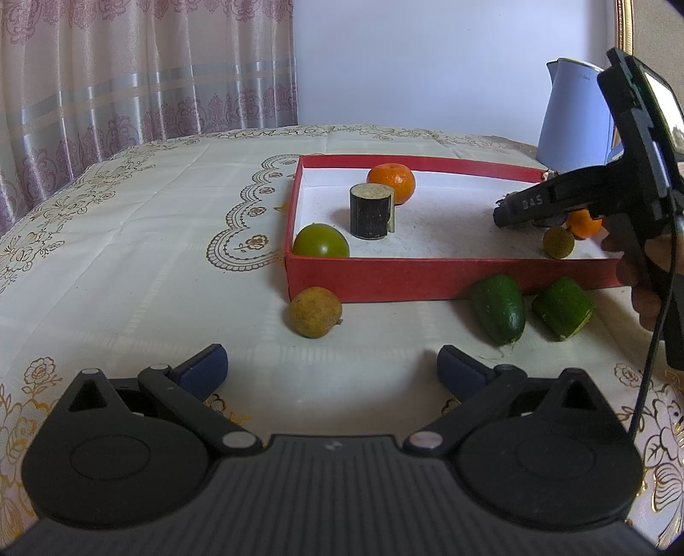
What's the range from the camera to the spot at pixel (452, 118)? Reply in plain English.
104.8 cm or so.
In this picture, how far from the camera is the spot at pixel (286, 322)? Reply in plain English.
I'd say 17.8 cm.
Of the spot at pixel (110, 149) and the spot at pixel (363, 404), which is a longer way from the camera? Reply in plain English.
Looks like the spot at pixel (110, 149).
